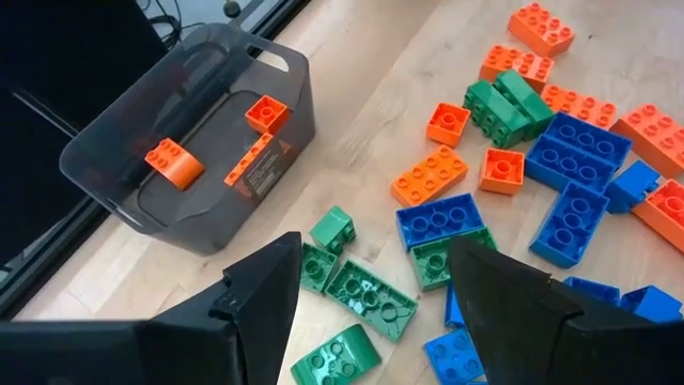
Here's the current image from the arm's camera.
Pixel (174, 27) and pixel (332, 127): which is further from the camera?
pixel (174, 27)
please estimate depth for pixel (358, 87)
Round it. Say it as you would aloud.
sixteen inches
I want to know how far pixel (452, 244) is from the camera. Round it. Say it as you would aloud.
four inches
What's the range from the camera to pixel (509, 144)? Round it. Say it as you would aloud.
thirteen inches
What distance is there between pixel (174, 27) and pixel (98, 307)? Round it. Say it as you would aloud.
seventy-eight inches
Depth estimate for pixel (98, 307), please. Round it. Say it as you would aloud.
twelve inches
Find the distance between pixel (464, 136) and the camera. Round it. Say it as you would aloud.
fourteen inches
